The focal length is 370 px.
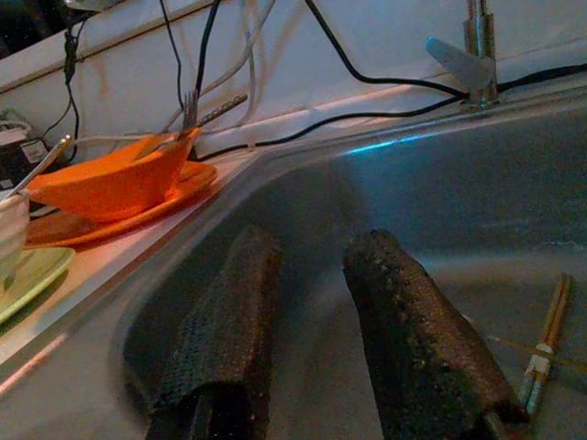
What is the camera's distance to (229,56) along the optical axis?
1.545 ft

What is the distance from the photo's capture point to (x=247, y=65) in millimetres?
472

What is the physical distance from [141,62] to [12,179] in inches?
11.27

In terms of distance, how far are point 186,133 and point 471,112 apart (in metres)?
0.293

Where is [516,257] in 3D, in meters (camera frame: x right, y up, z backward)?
(0.232, -0.041, -0.373)

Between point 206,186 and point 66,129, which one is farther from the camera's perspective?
point 66,129

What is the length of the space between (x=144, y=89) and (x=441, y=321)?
56.8cm

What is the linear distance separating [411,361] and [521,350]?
1.028 feet

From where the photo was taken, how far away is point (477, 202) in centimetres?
37.2

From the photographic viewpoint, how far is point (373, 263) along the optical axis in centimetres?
8.3

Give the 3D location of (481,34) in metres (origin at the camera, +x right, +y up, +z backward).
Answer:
(0.185, 0.179, -0.354)

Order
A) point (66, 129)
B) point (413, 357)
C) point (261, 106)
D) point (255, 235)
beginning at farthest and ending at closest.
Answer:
point (66, 129), point (261, 106), point (255, 235), point (413, 357)

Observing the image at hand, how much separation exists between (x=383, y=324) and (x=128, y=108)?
23.13 inches

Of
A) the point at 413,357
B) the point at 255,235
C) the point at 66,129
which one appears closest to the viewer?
the point at 413,357

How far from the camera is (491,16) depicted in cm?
34.7

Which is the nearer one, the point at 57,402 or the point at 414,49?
the point at 57,402

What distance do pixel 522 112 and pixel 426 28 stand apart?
0.140 meters

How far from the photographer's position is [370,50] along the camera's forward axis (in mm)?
421

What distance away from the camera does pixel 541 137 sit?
0.332 m

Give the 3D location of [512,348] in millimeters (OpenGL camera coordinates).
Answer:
(190, -114, -312)

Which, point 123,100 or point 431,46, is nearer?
point 431,46

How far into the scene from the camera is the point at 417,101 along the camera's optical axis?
42.5 centimetres

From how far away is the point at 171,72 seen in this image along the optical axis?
19.96 inches
